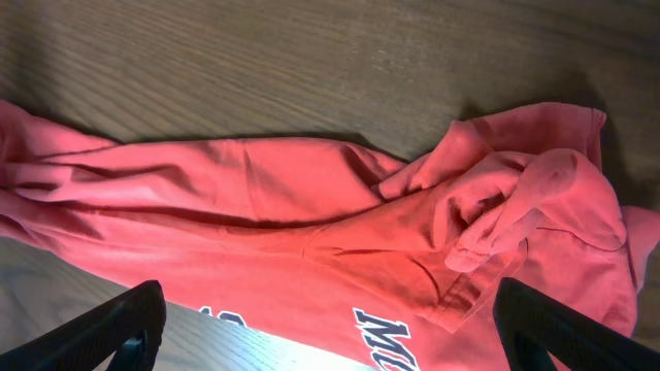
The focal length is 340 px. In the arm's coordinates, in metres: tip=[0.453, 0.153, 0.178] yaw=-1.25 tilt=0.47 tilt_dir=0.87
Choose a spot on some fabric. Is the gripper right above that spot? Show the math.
Fabric: pixel (342, 247)
Spot straight below the gripper: (381, 227)
Gap right in the image ≈ -0.030 m
Gap up in the image ≈ -0.018 m
Image right, in the arm's axes = (cos(yaw), sin(yaw)) = (cos(-1.25), sin(-1.25)) = (0.315, -0.949)
Image up, in the arm's axes = (-sin(yaw), cos(yaw)) = (0.949, 0.315)
Move = gap right · image right + gap up · image up = -0.030 · (0.315, -0.949) + (-0.018) · (0.949, 0.315) = (-0.027, 0.023) m
Target = tip + move = (0.453, 0.153) + (-0.027, 0.023) = (0.426, 0.176) m
Distance to move = √((-0.027)² + 0.023²) = 0.035 m
Lined up (within 0.02 m)? 0.035 ≥ 0.02, so no
